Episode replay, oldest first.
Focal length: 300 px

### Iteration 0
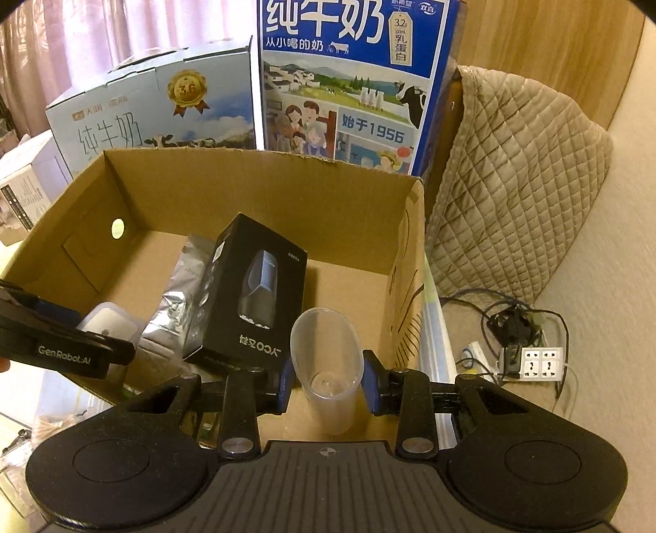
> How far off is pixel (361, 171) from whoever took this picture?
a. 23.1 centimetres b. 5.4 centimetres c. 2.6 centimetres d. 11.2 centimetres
a.
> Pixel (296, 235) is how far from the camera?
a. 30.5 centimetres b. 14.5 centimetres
a.
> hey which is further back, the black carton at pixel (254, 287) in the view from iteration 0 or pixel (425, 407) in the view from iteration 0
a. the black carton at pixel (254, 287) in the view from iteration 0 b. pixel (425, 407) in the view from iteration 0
a.
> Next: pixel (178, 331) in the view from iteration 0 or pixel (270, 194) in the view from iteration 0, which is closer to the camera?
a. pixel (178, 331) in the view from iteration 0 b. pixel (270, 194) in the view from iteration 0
a.

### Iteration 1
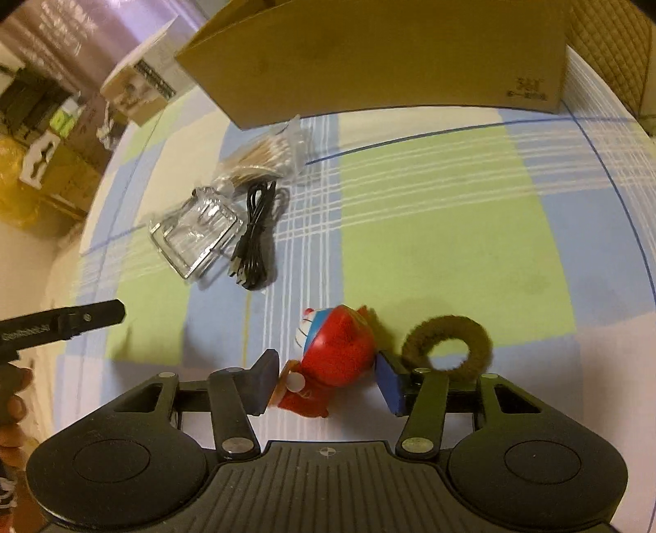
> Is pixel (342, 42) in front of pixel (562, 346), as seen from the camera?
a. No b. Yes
a.
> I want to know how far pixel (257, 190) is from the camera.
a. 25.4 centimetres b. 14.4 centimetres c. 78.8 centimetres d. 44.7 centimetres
a.
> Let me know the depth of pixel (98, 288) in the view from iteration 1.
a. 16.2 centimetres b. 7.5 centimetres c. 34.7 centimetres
c.
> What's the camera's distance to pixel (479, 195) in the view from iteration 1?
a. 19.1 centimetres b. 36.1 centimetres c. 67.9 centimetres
a.
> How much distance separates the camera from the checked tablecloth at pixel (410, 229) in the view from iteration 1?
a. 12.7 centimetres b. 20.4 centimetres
b.
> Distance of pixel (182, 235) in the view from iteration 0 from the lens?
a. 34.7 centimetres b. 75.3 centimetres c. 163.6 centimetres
a.
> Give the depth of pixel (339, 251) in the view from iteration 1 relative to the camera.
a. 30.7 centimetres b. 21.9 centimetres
b.
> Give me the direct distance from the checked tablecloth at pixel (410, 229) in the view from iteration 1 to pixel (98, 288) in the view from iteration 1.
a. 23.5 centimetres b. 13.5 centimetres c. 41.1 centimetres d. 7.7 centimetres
c.
